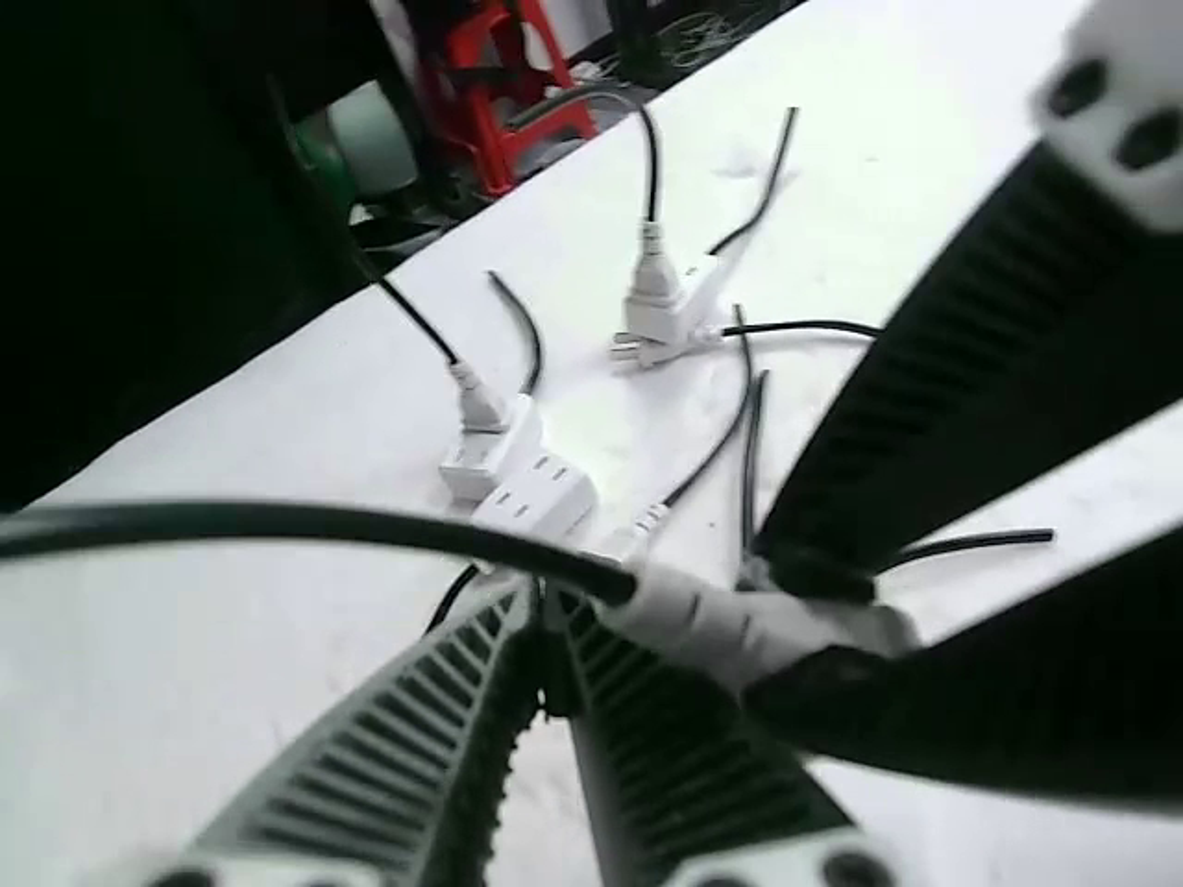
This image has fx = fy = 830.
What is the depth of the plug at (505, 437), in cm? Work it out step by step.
Physical size ≈ 5.2 cm
Edge pixels: (450, 486), (537, 411)
Size in the image = √((537 − 450)² + (486 − 411)²) = 115 px
Depth = focal length × physical size ÷ size in the image = 830 × 5.2 ÷ 115 = 37.5 cm
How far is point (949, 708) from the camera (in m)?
0.079
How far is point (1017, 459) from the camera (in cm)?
9.9
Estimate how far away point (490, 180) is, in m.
2.181
